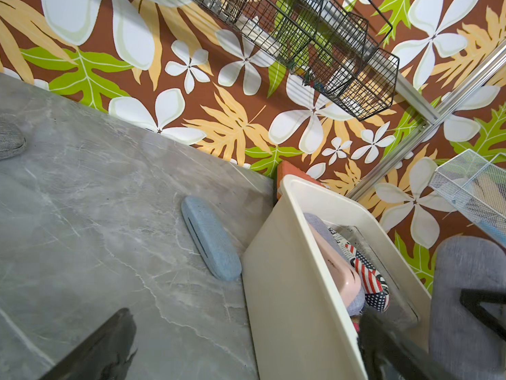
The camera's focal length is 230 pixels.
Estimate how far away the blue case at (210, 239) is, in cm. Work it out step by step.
Real size: about 15.6 cm
Endpoints: (188, 196), (232, 280)
Apparent size = sqrt((232 - 188)^2 + (280 - 196)^2) = 95 px
Distance from the camera = focal length * real size / apparent size = 230 * 15.6 / 95 = 37.8 cm
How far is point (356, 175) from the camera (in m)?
0.845
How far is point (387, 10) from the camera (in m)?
0.503
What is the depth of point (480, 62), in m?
0.639
